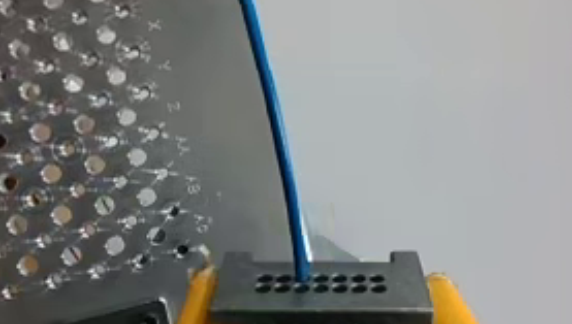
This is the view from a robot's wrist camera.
Input: In the actual world, the spot at pixel (383, 217) is how far from the spot at pixel (40, 112), in inches? Tell me briefly.
Output: 7.3 inches or so.
Input: What's the spatial distance between the spot at pixel (488, 190) and the spot at pixel (98, 221), in inches? Tell me briefly.
Output: Estimated: 8.6 inches.
Input: What's the front-to-back distance from the spot at pixel (42, 248) to the spot at pixel (383, 217), relative to the camera, in inches? Tell me briefly.
Output: Around 2.1 inches, I think.
